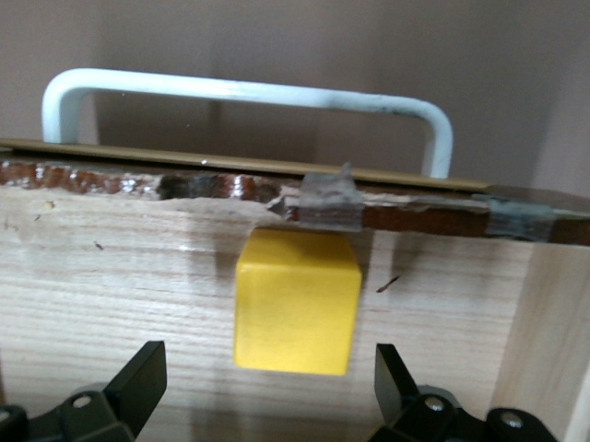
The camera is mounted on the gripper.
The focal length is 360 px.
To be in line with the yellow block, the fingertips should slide 11 mm to the right.
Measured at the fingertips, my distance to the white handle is 141 mm.
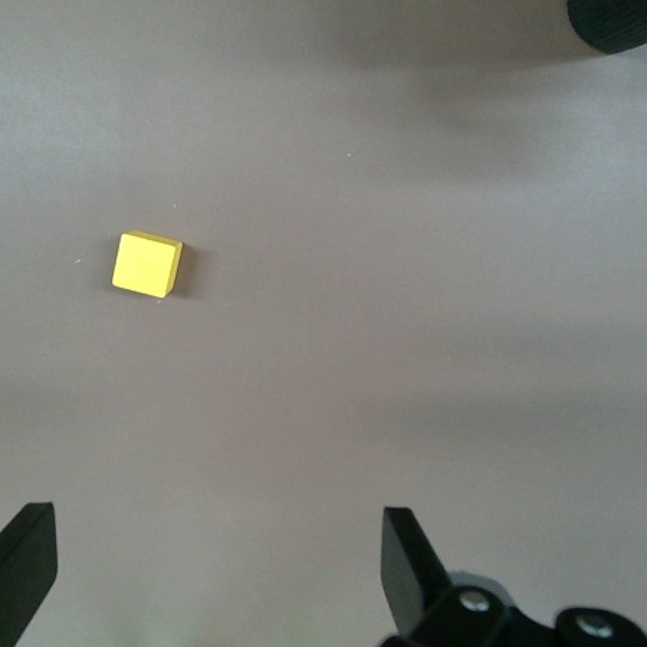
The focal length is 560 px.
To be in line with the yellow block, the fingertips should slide 88 mm to the left.
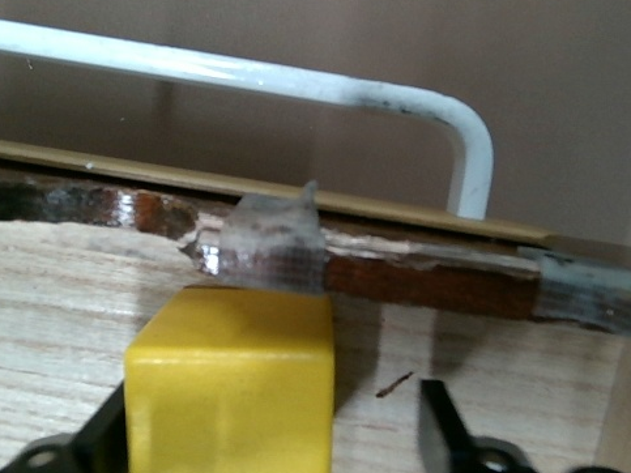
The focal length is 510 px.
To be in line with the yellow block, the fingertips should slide 11 mm to the left.
